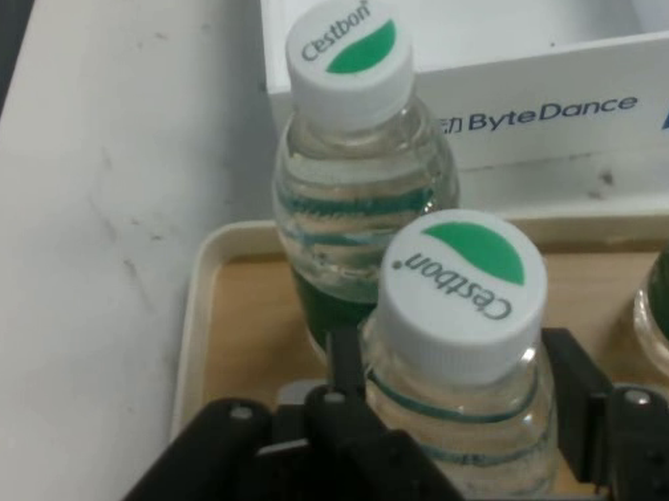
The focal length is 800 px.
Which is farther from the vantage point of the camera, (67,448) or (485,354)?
(67,448)

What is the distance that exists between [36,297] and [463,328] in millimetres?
298

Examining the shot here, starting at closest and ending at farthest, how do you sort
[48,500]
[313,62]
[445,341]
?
[445,341] < [313,62] < [48,500]

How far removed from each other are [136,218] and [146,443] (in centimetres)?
11.7

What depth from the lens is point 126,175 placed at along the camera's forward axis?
1.384 feet

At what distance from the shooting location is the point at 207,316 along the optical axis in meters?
0.372

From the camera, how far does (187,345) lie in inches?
14.03

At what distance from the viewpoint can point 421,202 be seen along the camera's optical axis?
232 mm

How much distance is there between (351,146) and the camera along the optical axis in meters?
0.209

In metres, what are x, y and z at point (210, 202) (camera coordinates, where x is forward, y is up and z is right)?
(0.409, 0.025, -0.064)

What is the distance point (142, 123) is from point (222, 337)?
140 millimetres

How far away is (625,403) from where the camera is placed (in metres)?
0.138

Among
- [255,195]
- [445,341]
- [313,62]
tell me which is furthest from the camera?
[255,195]

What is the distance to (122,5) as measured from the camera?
482 mm

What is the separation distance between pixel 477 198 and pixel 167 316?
16.1 centimetres

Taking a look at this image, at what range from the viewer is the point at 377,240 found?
9.28 inches

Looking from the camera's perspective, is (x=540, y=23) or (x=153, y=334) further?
(x=540, y=23)

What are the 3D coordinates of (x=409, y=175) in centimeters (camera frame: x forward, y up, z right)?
(22.4, 2.1, 2.1)

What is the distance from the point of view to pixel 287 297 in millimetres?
375

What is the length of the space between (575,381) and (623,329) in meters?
0.211

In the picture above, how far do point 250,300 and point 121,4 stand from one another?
8.74 inches

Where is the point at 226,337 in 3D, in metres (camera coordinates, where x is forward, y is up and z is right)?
(0.369, -0.040, -0.050)
